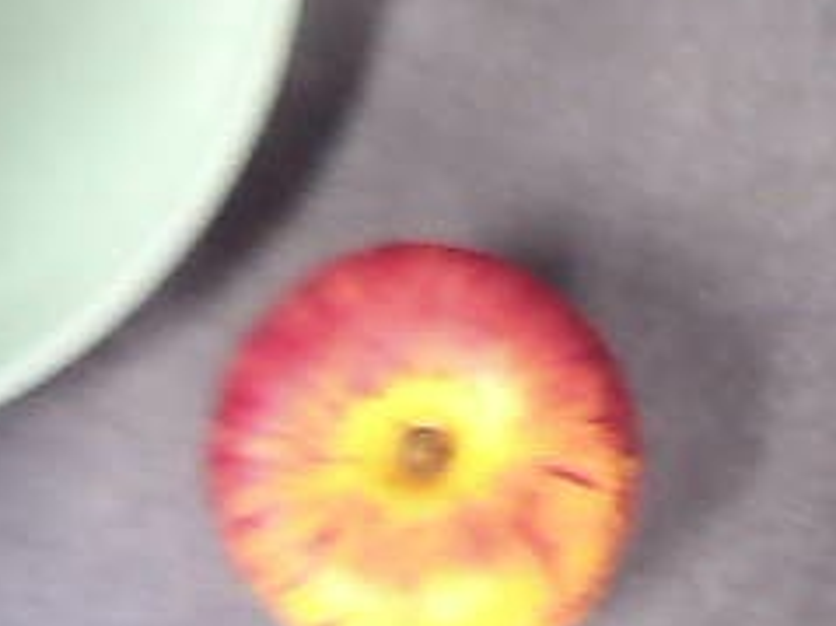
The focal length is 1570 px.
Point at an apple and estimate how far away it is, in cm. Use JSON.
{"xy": [428, 449], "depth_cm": 23.5}
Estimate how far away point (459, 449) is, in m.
0.234
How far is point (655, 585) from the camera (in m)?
0.282
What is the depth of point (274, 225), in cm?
31.4
